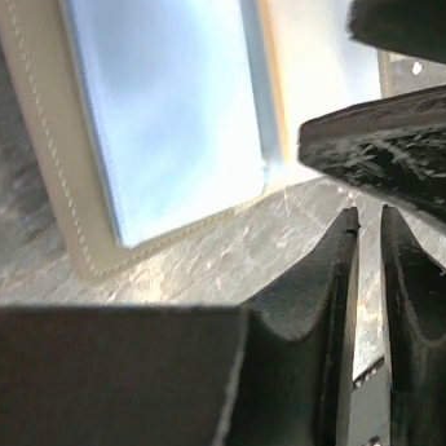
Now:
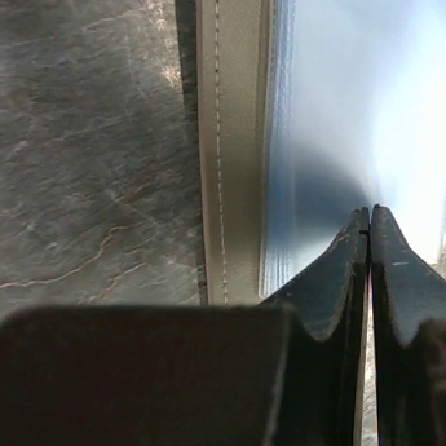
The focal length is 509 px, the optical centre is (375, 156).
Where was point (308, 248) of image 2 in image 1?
[137, 192]
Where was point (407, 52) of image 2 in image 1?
[184, 16]
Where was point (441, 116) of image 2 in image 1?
[233, 68]
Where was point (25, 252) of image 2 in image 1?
out of view
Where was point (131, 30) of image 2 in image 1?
out of view
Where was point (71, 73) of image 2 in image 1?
out of view
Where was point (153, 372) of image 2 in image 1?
on the gripper
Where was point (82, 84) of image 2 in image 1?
out of view
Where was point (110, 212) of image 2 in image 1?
out of view
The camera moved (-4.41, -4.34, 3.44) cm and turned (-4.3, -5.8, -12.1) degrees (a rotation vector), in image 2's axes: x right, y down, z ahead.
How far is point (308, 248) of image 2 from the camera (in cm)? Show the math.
Same point in image 1: (137, 192)
Lens distortion: small
Corrected for the turn = (137, 192) rotated by (4.3, 5.8, 12.1) degrees = (198, 110)
Shift in y = 110 - 248 = -138 px
Pixels from centre = 110 - 156 = -46 px
Depth = (focal length * move down - pixels from centre * move ahead) / shift = (509 * (-4.34) - (-46) * 3.44) / (-138) = (-2209.06 - (-158.24)) / (-138) = -2050.82 / (-138) = 14.9 cm
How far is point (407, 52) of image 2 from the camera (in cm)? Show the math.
Same point in image 1: (184, 16)
Lens distortion: small
Corrected for the turn = (184, 16) rotated by (4.3, 5.8, 12.1) degrees = (273, -53)
Shift in x = 273 - 407 = -134 px
Pixels from centre = 273 - 375 = -102 px
Depth = (focal length * move right - pixels from centre * move ahead) / shift = (509 * (-4.41) - (-102) * 3.44) / (-134) = (-2244.69 - (-350.88)) / (-134) = -1893.81 / (-134) = 14.1 cm
